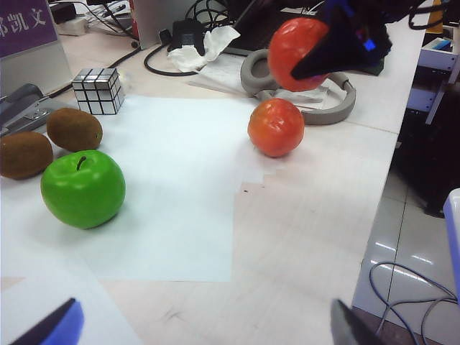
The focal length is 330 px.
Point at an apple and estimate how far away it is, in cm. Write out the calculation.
Position in the image: (83, 187)
Endpoints: (72, 154), (96, 226)
Size in pixels = sqrt((96 - 72)^2 + (226 - 154)^2) = 76 px
Actual size ≈ 7.9 cm
Distance from the camera = focal length * actual size / size in pixels = 330 * 7.9 / 76 = 34.3 cm
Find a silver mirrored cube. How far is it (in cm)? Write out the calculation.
Position in the image: (99, 95)
Endpoints: (74, 91), (122, 91)
Size in pixels = 122 - 74 = 48 px
Actual size ≈ 7.6 cm
Distance from the camera = focal length * actual size / size in pixels = 330 * 7.6 / 48 = 52.2 cm
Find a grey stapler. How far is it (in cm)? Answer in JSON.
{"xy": [24, 109], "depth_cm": 49.3}
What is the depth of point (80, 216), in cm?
32.8
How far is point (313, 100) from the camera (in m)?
0.586
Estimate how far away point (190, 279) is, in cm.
31.1
